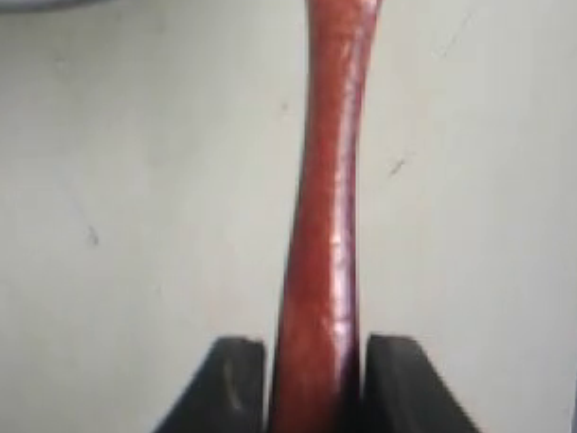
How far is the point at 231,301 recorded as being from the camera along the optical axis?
1.036 feet

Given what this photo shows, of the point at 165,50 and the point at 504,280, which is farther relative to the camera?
the point at 504,280

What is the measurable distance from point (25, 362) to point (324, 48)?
173 mm

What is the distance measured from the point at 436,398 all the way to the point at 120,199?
16.8 centimetres

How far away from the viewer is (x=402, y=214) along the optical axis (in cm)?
37.9

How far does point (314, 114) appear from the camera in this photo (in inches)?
4.37

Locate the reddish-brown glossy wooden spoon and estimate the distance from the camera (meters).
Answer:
(337, 118), 0.110 meters

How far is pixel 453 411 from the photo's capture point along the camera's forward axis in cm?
9.7

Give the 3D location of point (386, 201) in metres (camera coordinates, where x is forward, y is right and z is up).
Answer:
(0.365, 0.039, 0.006)

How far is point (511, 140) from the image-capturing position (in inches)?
16.94

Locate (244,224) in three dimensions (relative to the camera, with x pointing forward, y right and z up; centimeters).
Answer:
(30.1, -1.4, -0.2)

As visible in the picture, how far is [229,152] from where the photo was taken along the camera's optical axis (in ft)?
0.917

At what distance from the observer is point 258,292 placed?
1.066 feet

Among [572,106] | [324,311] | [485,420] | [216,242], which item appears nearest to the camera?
[324,311]

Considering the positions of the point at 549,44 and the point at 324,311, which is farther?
the point at 549,44

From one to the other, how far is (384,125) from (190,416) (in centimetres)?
25.4

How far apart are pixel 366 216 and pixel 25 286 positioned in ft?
0.498

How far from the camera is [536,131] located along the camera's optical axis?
0.447 meters
